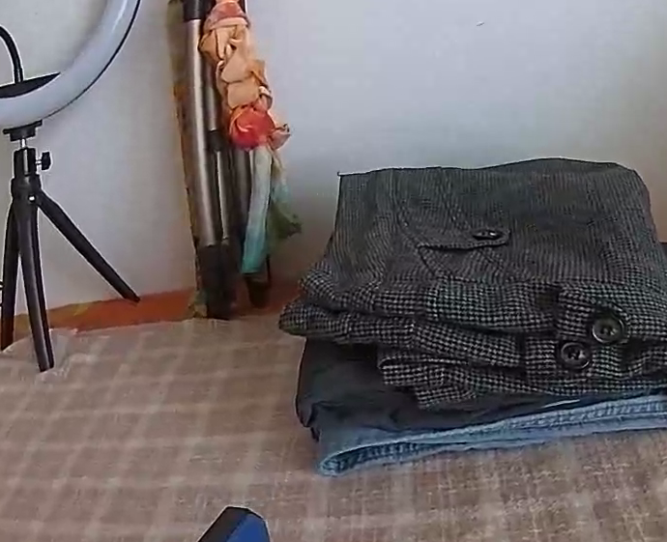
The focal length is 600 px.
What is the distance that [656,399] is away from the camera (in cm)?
32.2

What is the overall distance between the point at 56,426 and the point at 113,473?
0.093 m

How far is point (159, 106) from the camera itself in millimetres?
612

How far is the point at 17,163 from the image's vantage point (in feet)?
1.820

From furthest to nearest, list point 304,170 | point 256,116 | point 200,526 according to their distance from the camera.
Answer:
point 304,170 > point 256,116 > point 200,526

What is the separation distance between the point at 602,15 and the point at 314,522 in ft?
1.808

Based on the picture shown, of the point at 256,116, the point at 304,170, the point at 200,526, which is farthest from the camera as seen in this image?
the point at 304,170

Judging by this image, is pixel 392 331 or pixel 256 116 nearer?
pixel 392 331

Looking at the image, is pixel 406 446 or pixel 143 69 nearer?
pixel 406 446

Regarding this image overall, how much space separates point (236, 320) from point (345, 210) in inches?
6.84

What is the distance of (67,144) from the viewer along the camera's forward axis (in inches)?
24.88

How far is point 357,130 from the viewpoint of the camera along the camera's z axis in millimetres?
605

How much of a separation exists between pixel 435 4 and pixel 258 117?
0.208 m

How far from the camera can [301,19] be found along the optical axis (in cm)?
56.7

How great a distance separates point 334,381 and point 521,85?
1.283 feet

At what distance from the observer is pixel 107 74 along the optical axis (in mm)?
598

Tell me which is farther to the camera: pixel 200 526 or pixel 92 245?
pixel 92 245

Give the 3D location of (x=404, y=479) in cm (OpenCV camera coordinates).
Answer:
(3.7, 11.6, 31.7)

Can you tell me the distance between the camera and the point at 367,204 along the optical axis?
0.489m

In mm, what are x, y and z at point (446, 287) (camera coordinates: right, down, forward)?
(65, 9, 339)

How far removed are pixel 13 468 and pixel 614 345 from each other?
41.8 centimetres

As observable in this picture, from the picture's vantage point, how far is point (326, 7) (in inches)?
22.09

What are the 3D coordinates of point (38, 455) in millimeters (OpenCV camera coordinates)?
(-227, 123, 387)
